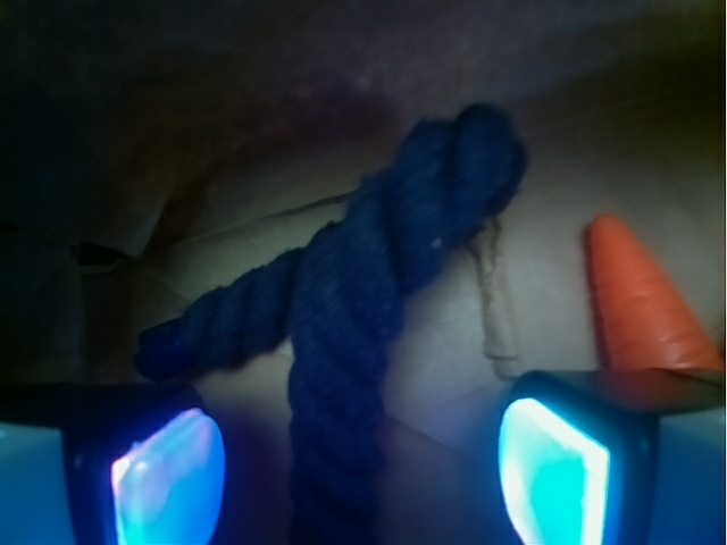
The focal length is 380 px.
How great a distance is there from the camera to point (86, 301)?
10.0 cm

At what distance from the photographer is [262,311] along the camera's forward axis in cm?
8.4

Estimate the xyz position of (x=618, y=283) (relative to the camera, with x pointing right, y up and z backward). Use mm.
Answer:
(54, -1, -72)

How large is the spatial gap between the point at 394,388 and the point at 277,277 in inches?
1.49

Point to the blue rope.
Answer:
[375,273]

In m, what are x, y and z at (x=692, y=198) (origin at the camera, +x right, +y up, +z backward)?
(0.088, 0.020, -0.086)

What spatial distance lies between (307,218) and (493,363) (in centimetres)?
5.7

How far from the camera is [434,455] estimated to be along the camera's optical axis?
0.280 feet

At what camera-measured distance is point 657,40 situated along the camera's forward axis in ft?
0.287

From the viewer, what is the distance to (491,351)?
8.7 centimetres

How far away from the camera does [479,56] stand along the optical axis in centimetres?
8.7

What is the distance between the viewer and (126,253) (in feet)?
0.327

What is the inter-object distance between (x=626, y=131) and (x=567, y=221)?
0.031 m

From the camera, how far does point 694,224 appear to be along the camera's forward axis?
0.085m

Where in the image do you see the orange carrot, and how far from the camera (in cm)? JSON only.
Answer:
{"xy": [636, 302], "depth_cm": 6.9}

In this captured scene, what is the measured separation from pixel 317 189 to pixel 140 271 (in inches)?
2.09
